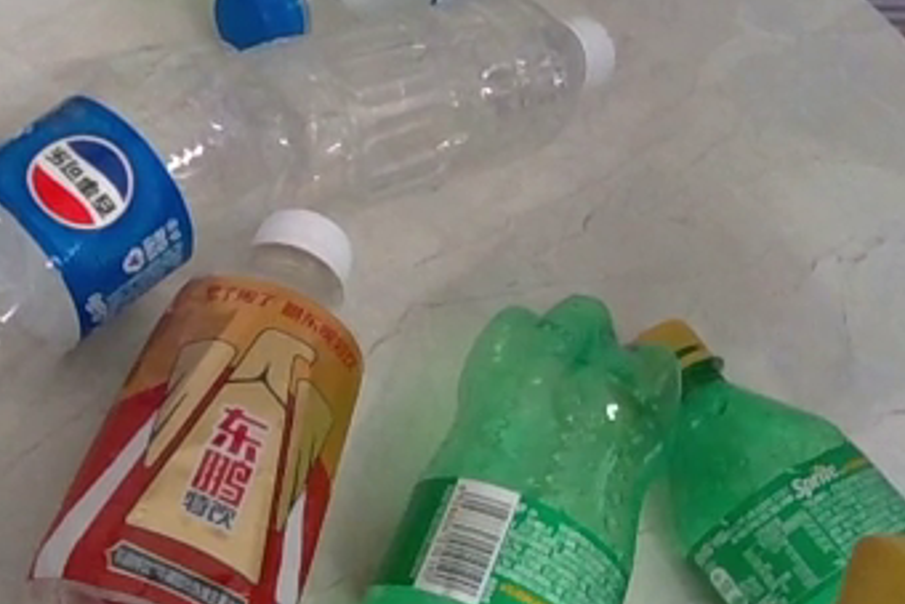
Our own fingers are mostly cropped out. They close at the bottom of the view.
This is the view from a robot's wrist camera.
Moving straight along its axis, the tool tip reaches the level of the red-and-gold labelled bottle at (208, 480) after 11.4 centimetres.
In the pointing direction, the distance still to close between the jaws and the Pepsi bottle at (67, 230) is 16.2 centimetres.
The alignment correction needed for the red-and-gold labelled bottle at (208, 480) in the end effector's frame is 2.2 centimetres to the left and 8.4 centimetres down.
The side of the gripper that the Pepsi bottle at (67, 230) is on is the left.
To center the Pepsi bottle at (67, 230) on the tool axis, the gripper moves 5.9 centimetres to the left and 4.7 centimetres down.
